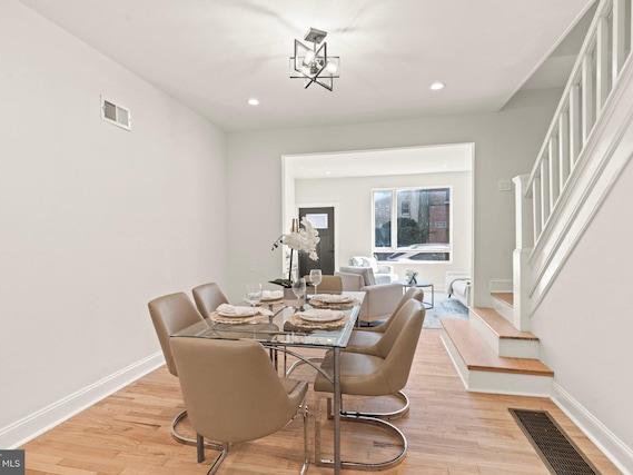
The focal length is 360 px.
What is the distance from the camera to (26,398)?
220 cm

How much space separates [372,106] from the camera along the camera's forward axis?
13.3 ft

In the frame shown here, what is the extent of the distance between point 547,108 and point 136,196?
14.5ft

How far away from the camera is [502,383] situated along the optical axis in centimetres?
287

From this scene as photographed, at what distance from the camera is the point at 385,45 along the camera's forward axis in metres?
2.77

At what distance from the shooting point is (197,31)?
253 centimetres

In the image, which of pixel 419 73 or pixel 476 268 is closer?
pixel 419 73

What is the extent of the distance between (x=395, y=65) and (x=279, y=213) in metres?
2.37

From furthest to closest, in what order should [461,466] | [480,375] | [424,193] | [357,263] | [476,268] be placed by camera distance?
[424,193] > [357,263] > [476,268] > [480,375] > [461,466]

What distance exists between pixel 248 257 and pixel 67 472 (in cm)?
322

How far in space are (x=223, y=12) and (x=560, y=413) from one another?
11.5 feet

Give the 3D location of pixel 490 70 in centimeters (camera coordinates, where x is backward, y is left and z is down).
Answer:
(-326, -153, -147)

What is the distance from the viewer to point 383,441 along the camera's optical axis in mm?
2188

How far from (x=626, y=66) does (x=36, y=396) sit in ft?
13.0

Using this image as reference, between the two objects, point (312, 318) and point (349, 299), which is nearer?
point (312, 318)

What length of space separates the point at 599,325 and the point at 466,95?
8.32ft

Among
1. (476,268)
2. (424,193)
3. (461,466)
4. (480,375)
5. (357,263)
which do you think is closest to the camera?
(461,466)

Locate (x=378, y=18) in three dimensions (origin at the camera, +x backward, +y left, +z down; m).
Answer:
(-2.44, -0.41, -1.46)

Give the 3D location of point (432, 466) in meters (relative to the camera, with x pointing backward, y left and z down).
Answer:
(-1.95, -0.61, 1.22)

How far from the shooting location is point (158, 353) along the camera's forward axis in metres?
3.51

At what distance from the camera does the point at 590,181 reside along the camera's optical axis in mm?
2335

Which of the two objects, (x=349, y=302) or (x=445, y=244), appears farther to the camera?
(x=445, y=244)

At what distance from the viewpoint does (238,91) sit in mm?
3589
